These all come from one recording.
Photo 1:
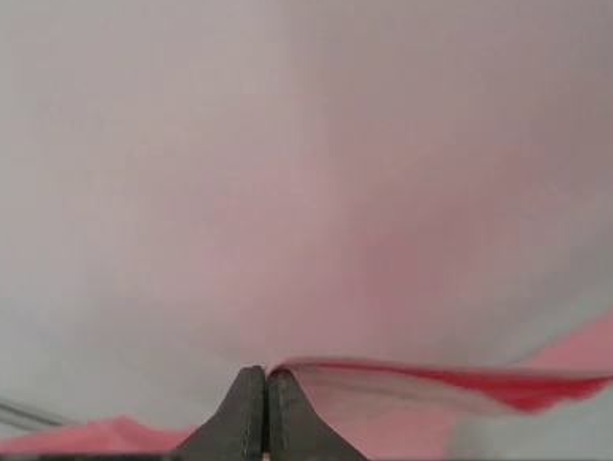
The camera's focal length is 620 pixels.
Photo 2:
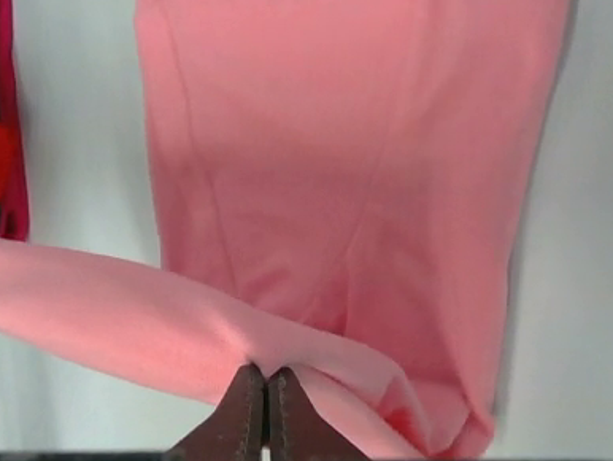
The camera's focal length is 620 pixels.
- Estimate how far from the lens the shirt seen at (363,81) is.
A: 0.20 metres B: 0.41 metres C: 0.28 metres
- C
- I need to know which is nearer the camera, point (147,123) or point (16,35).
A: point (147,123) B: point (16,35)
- A
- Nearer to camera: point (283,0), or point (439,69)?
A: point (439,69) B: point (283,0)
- A
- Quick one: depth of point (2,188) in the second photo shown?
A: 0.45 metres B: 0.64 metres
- A
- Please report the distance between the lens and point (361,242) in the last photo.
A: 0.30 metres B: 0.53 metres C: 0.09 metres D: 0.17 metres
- A
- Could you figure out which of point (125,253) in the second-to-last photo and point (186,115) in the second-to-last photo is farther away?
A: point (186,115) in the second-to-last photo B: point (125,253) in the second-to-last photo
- B
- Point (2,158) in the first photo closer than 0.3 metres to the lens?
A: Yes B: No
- B
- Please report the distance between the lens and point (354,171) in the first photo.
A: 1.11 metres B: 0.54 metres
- B
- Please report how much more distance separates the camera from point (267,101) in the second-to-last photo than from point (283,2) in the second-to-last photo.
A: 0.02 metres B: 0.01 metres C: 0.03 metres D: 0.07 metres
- D
